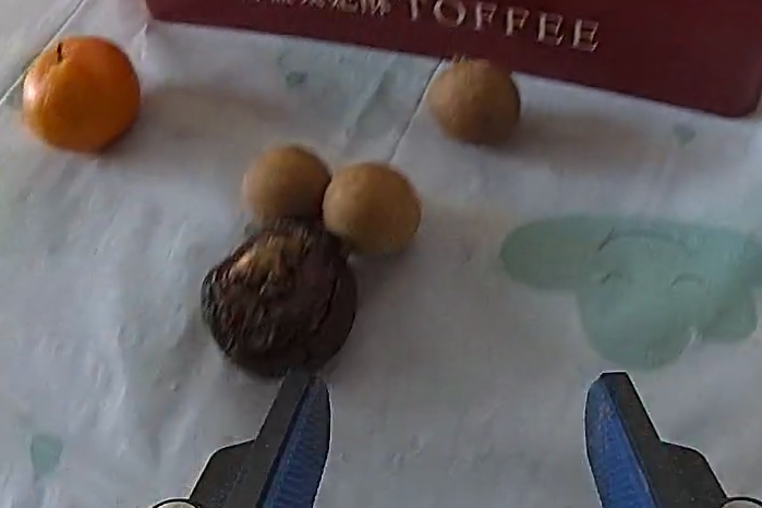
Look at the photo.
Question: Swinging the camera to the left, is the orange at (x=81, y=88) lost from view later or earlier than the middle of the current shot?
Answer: Later.

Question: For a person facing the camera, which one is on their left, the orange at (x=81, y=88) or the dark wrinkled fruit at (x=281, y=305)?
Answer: The dark wrinkled fruit.

